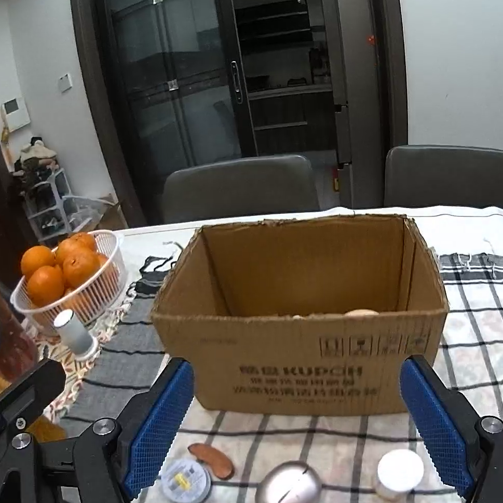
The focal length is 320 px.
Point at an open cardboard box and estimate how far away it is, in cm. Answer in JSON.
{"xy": [301, 328], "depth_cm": 21.9}
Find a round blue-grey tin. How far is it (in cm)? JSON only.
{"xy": [186, 482], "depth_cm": 24.3}
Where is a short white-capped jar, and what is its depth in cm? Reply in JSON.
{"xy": [398, 474], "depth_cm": 21.4}
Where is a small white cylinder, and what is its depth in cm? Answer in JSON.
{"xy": [76, 333], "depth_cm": 38.3}
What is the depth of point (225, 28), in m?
1.112
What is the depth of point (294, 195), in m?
0.681
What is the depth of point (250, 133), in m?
1.450
